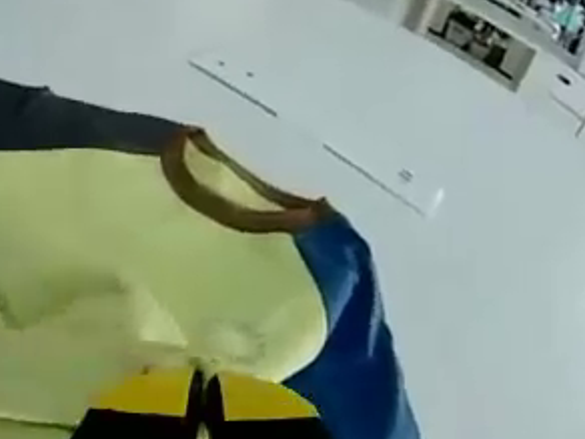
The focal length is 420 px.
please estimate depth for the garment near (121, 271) 8.2 inches
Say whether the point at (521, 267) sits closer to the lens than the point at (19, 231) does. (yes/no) no
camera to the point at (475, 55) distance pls 160.4 inches
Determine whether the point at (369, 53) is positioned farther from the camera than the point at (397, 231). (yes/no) yes
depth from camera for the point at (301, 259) 10.6 inches
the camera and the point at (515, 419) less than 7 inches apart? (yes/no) no
